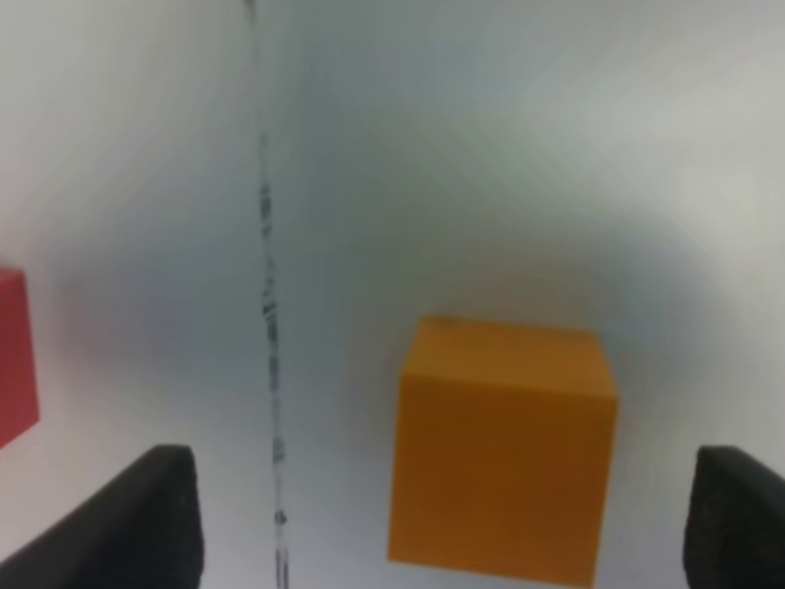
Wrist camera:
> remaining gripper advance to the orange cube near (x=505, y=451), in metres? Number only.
0.018
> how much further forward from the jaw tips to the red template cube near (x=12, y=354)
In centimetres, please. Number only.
6.3
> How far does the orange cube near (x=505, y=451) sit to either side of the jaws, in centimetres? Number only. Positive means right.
+1.1
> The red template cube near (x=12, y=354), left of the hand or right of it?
left
